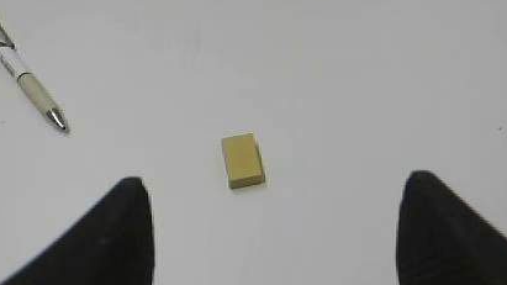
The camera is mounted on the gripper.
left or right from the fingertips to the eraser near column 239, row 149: left
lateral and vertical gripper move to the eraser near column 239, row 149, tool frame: 2.1 cm left, 11.5 cm down
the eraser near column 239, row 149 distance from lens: 38.0 cm
